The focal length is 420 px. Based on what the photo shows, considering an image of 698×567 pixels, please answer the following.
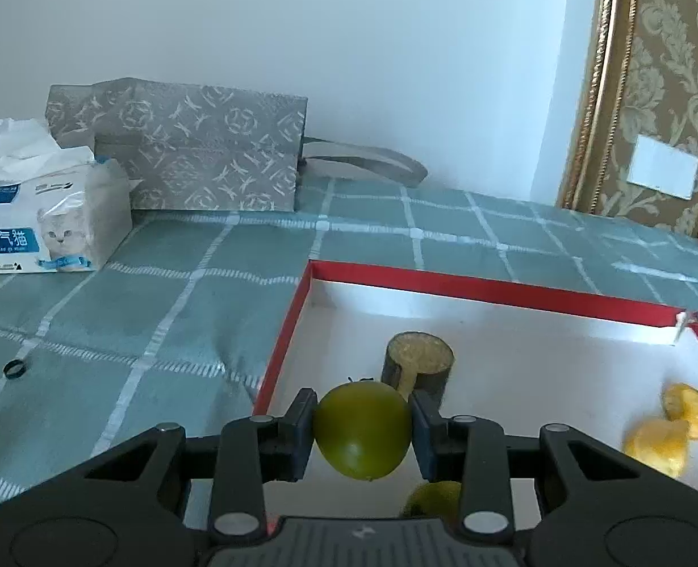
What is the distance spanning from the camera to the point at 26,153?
262 mm

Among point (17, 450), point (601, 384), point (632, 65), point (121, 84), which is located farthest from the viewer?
point (632, 65)

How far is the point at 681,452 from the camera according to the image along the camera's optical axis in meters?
0.162

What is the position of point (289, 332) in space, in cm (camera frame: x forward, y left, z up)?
(23.3, 3.3, -2.7)

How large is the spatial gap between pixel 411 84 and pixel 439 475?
677 mm

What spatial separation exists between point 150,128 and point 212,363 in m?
0.274

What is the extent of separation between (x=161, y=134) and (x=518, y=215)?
437mm

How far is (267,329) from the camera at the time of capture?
10.68 inches

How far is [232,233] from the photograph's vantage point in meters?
0.384

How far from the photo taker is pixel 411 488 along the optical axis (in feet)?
0.584

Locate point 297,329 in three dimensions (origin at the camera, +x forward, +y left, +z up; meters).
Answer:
(0.256, 0.031, -0.028)

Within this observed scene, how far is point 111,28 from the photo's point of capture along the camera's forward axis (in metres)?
0.572

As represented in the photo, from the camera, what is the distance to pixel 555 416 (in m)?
0.220

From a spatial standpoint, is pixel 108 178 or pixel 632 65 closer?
pixel 108 178

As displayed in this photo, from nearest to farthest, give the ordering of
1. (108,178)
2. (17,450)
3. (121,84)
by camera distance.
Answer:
(17,450) → (108,178) → (121,84)

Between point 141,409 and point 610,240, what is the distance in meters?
0.570

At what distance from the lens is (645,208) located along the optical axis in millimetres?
648

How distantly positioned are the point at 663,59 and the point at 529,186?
37.0cm

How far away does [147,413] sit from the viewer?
19.9 centimetres

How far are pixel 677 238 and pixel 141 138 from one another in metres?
0.781

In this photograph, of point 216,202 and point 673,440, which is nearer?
point 673,440

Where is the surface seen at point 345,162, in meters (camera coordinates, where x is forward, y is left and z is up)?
(0.536, 0.005, 0.156)

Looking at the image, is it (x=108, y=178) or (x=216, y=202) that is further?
(x=216, y=202)
